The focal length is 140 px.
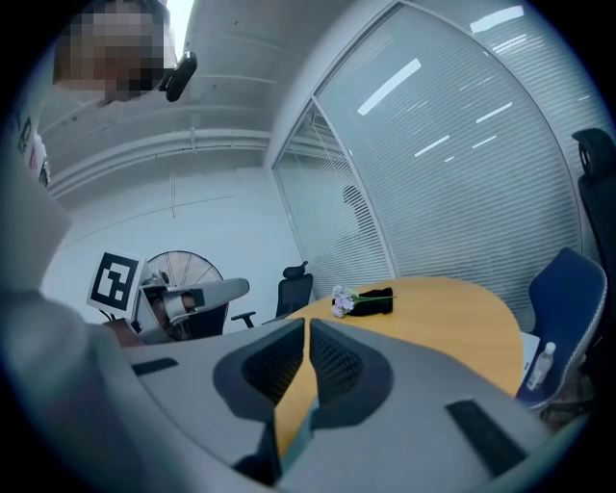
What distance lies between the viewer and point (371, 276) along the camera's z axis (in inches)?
40.84

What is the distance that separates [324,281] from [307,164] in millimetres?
1245

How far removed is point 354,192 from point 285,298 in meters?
1.216

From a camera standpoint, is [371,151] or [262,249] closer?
[371,151]

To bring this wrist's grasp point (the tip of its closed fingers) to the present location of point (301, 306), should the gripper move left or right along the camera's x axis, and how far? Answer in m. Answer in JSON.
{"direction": "left", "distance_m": 0.062}

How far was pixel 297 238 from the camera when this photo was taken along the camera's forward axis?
181.3 cm

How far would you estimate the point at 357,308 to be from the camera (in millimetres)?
608

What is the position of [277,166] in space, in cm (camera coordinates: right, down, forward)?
(-43.8, -109.8, 183.1)

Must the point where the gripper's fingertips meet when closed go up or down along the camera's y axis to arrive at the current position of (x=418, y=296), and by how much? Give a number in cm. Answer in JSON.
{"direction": "down", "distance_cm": 17.5}

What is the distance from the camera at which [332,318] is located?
65.4cm

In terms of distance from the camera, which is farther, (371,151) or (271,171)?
(271,171)

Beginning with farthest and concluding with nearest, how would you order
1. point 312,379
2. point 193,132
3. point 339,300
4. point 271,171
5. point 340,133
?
1. point 271,171
2. point 193,132
3. point 340,133
4. point 339,300
5. point 312,379

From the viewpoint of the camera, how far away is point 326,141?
105.6 centimetres

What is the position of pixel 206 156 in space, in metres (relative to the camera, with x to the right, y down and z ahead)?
(-1.560, -1.349, 1.711)

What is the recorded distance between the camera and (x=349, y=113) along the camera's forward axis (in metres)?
0.802

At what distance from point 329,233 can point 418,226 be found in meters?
0.749

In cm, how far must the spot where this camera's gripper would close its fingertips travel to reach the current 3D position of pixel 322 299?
93.7

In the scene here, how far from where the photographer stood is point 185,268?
92.8cm

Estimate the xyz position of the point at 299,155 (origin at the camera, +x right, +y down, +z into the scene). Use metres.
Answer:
(-0.100, -0.953, 1.386)

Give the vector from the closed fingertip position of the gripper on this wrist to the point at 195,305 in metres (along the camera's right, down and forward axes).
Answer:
(-0.116, 0.013, 0.019)

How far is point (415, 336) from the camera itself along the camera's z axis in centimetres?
32.6

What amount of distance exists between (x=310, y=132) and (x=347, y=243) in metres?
1.103

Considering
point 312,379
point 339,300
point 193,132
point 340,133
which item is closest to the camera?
point 312,379

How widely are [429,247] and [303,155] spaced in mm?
1367

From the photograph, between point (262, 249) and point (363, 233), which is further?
point (262, 249)

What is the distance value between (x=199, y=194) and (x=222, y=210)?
398mm

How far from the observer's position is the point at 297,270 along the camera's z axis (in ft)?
4.849
